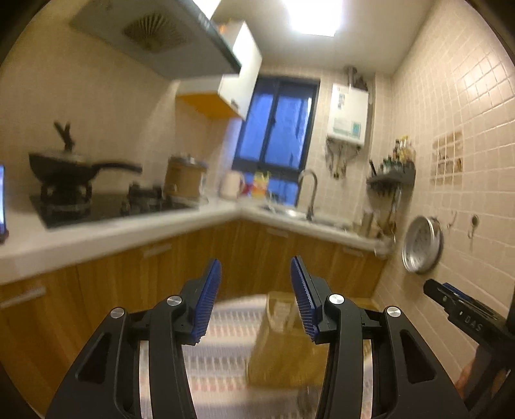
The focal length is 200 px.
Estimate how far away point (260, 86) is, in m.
1.828
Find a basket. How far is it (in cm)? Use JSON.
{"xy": [285, 358], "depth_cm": 19.9}
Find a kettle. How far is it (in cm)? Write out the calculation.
Location: (233, 182)
Endpoints: (220, 183), (244, 187)
Size in pixels = sqrt((244 - 220)^2 + (187 - 183)^2) = 24 px
True size: about 21.1 cm
Depth = focal length * true size / size in pixels = 200 * 21.1 / 24 = 175.8 cm
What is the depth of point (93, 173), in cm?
44.0
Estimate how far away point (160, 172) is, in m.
1.241
